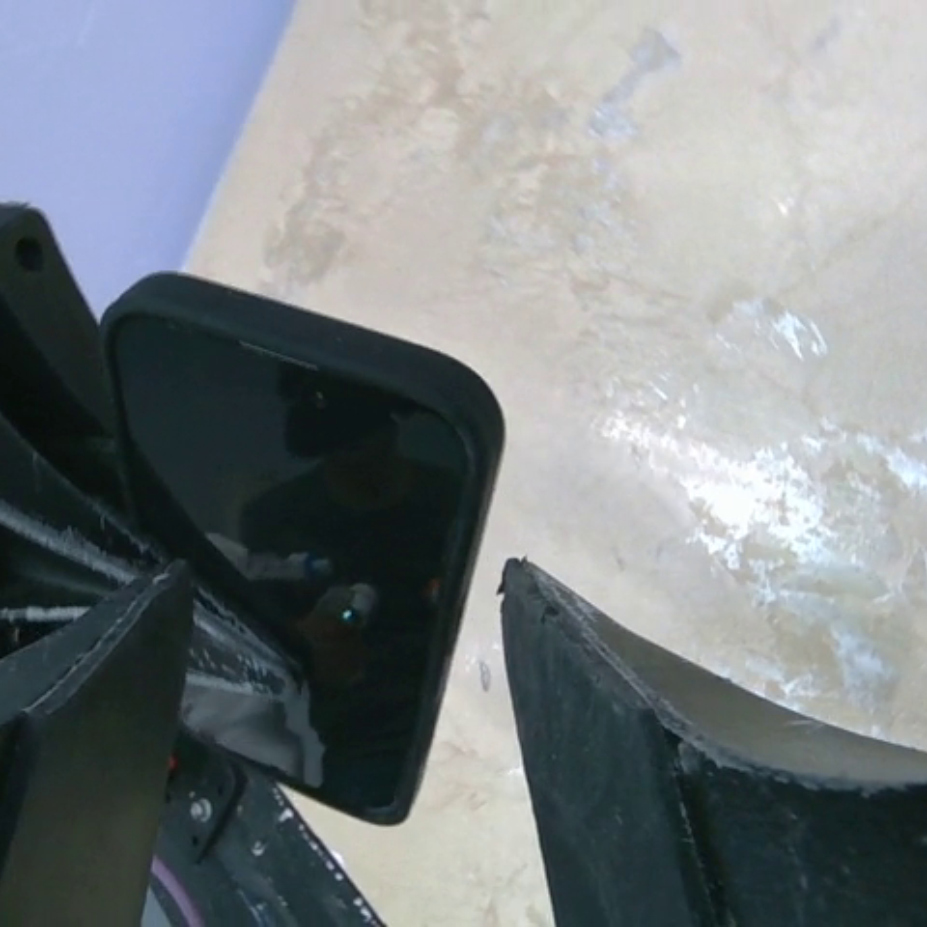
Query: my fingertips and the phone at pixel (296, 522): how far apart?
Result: 0.8in
